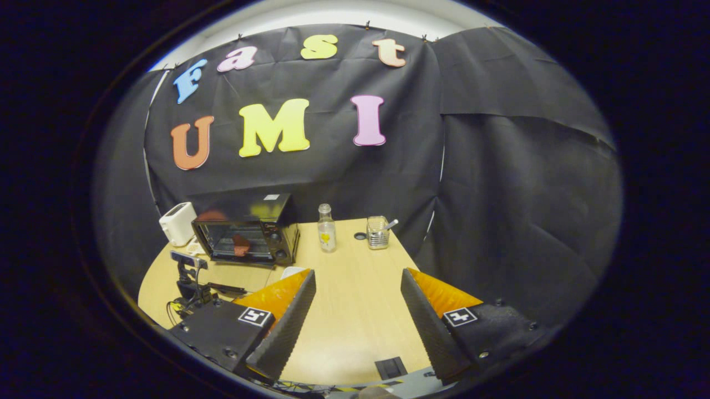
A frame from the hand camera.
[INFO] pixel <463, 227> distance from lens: 79.2 centimeters
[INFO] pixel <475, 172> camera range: 68.3 centimeters
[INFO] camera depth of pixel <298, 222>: 91.0 centimeters
